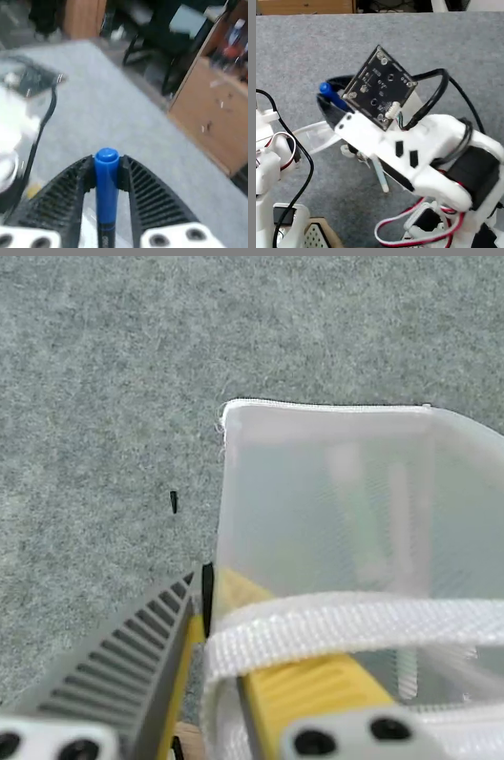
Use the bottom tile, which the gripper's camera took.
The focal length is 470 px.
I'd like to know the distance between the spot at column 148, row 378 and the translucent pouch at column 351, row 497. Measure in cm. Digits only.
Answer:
13
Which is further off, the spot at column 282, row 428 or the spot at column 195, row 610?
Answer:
spot at column 282, row 428
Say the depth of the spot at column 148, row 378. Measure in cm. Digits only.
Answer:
27
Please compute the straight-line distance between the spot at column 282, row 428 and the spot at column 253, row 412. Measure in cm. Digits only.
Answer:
4
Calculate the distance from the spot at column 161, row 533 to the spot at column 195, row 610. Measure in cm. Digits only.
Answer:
17
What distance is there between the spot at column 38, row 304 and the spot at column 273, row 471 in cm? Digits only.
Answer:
16
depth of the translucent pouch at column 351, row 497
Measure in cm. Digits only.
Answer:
21
